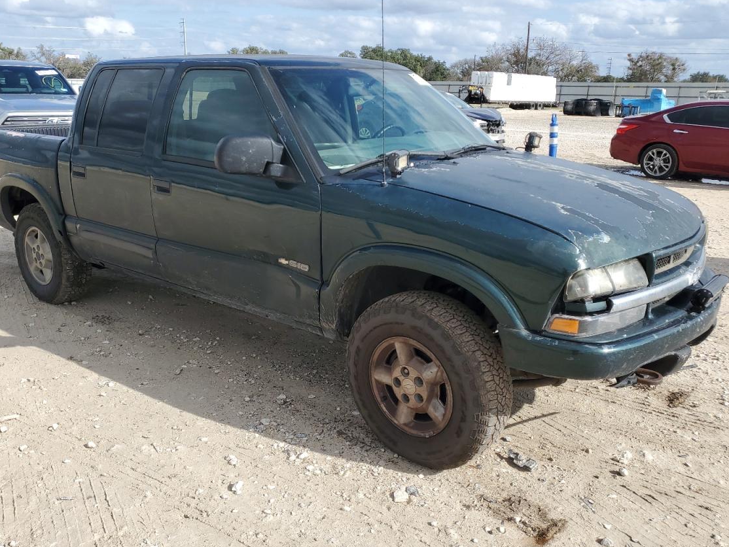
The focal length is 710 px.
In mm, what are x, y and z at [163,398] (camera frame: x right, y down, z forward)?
(-1194, 741, 4187)

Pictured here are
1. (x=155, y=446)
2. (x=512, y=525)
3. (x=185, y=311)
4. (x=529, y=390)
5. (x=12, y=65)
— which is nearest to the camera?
(x=512, y=525)

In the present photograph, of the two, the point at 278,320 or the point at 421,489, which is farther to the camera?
the point at 278,320

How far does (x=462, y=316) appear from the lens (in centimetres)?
319

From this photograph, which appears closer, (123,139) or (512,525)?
(512,525)

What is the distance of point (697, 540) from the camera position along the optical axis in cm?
295

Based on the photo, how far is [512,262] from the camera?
295 centimetres

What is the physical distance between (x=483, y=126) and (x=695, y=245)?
11.3m

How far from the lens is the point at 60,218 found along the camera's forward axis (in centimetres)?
526

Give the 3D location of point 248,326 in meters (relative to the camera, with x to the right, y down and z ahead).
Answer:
(-0.88, 0.40, 5.32)

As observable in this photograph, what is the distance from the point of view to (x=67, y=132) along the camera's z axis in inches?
262

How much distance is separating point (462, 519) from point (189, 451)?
143cm

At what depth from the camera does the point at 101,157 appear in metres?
4.79

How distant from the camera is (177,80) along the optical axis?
14.3ft

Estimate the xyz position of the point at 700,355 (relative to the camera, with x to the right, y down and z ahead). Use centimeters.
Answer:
(225, 55, 477)

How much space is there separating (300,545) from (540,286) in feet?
4.76

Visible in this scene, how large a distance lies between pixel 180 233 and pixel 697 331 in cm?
293

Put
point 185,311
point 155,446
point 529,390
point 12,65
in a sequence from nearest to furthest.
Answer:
point 155,446 → point 529,390 → point 185,311 → point 12,65

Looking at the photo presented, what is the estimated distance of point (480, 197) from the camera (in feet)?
10.6

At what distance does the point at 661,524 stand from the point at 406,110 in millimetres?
2583

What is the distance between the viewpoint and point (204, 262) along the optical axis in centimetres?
422

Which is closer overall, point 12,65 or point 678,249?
point 678,249

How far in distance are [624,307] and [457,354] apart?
74 cm
